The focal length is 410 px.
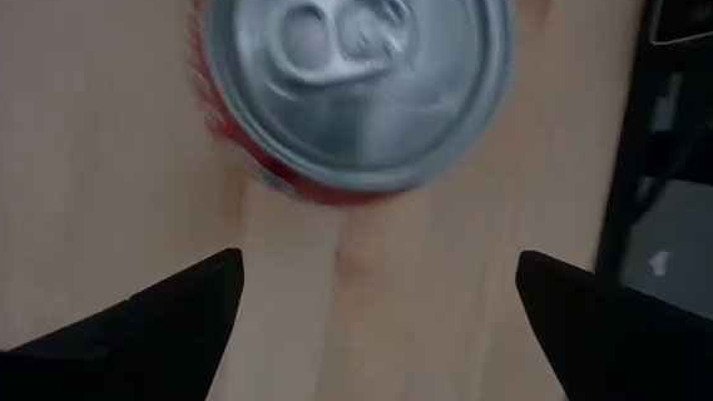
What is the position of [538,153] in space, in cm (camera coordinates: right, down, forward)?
(9.7, -2.5, 21.8)

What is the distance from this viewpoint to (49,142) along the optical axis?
0.547ft

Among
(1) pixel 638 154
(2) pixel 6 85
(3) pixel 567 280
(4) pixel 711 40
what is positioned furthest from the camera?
(1) pixel 638 154

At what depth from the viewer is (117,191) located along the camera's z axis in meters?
0.175

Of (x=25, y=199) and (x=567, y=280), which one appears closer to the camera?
(x=567, y=280)

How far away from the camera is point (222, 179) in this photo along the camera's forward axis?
184mm

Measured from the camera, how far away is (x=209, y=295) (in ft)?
0.276

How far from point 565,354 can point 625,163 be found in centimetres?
18.3

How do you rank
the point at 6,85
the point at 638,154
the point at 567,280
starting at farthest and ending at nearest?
the point at 638,154
the point at 6,85
the point at 567,280

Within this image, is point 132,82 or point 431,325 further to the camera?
point 431,325

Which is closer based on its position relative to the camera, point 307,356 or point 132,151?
point 132,151

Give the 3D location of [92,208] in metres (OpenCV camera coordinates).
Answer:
(-0.116, 0.004, 0.173)

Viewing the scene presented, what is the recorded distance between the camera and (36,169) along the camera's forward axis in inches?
6.57

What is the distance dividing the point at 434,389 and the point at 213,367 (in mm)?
166

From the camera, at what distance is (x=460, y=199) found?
211 millimetres

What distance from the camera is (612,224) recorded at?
9.17 inches

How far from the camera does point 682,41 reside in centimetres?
19.9

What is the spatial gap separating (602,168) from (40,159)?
277 mm

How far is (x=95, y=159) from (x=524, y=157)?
0.677 feet

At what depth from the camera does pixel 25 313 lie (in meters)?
0.172

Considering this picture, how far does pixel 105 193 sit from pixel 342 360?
137 mm

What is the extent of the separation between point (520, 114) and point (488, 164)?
0.103 feet

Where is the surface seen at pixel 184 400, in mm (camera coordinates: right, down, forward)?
(-32, 38, 75)
